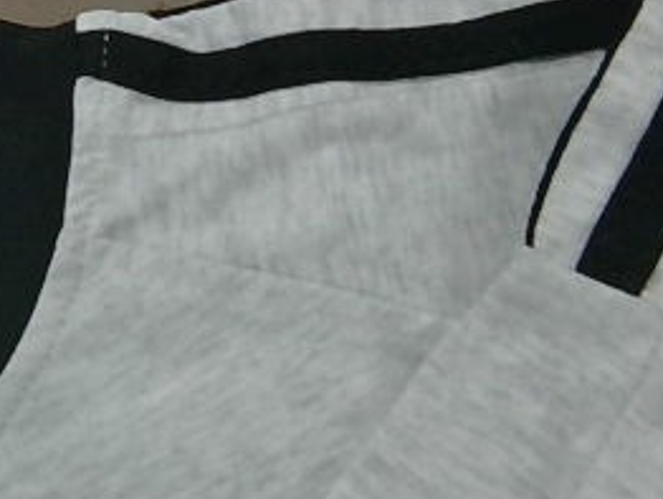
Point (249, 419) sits 22 centimetres from the camera.
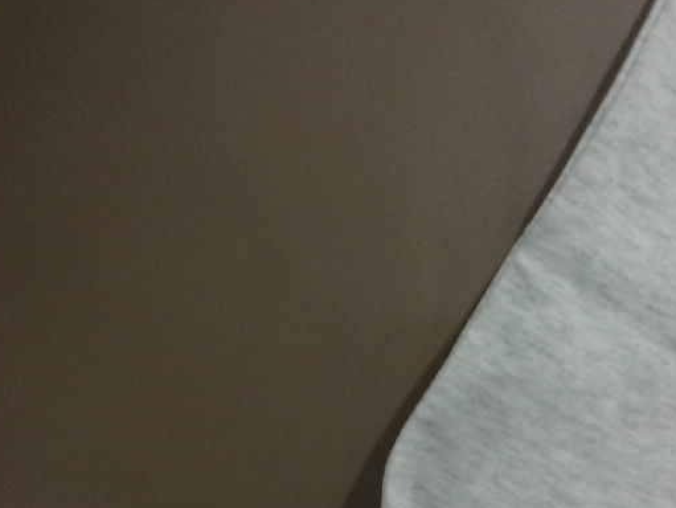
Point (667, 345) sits 16 centimetres from the camera.
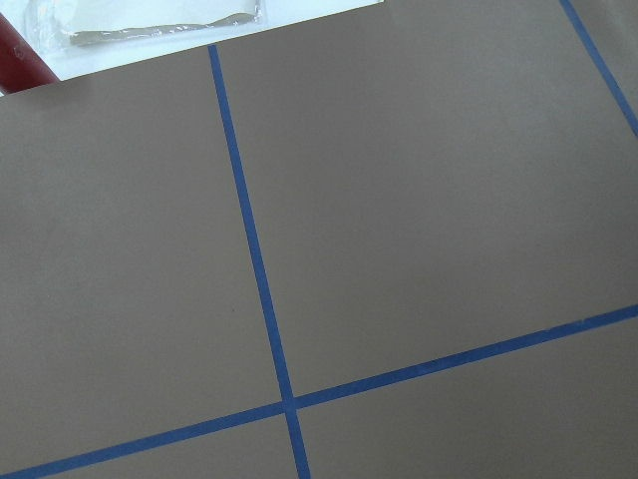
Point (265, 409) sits 40 centimetres from the camera.
